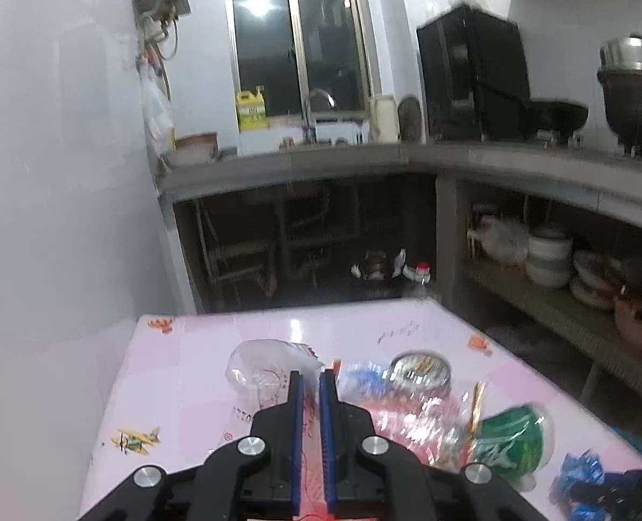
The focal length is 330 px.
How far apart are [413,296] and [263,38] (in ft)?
5.312

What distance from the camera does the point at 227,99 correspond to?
5.040 feet

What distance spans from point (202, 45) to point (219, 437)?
1.791m

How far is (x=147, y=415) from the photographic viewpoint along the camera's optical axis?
357 millimetres

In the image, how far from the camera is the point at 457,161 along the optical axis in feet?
3.125

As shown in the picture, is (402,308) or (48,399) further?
(402,308)

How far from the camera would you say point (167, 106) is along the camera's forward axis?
0.969 m

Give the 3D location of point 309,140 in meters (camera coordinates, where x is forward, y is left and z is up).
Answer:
(1.598, 0.053, 0.610)

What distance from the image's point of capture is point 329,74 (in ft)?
5.718

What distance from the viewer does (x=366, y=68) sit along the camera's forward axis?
68.66 inches

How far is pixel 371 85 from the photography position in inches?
68.76

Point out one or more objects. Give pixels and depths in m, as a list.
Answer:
- pink table [177,371]: 0.451 m

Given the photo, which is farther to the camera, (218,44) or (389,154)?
(218,44)

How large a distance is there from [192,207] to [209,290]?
445mm

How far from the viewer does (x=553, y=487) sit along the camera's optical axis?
204mm

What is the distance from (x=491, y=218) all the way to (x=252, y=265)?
116.2 cm

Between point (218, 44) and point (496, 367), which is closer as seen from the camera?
point (496, 367)

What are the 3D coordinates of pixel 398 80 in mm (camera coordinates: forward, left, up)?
(1642, -438, 1027)
